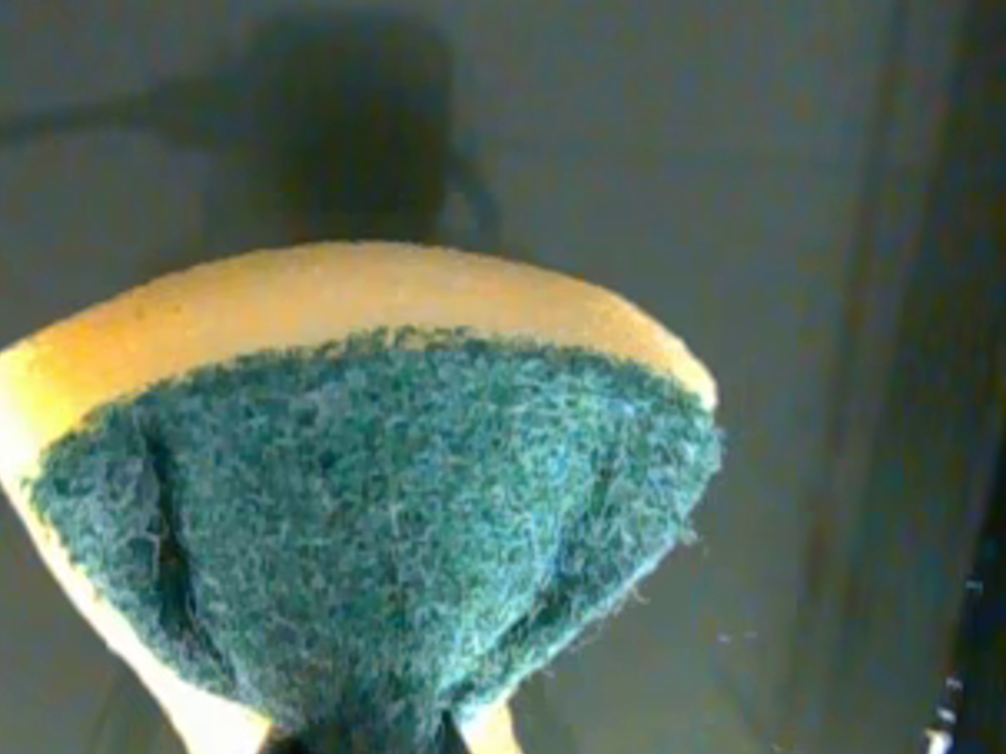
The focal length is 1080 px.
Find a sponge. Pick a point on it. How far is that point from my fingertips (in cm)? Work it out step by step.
Where the fingertips would meet: at (365, 749), depth ≈ 9.5 cm
Sponge: at (353, 450), depth ≈ 7.8 cm
Forward = object depth - fingertip depth = 7.8 - 9.5 = -1.7 cm
Right of the fingertips ≈ -0.1 cm
Down from the fingertips ≈ -2.8 cm
Total distance = √(forward² + right² + down²) = √((-1.7)² + (-0.1)² + (-2.8)²) = 3.3 cm
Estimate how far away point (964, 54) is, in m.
0.12
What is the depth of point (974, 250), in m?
0.12
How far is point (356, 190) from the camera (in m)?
0.12
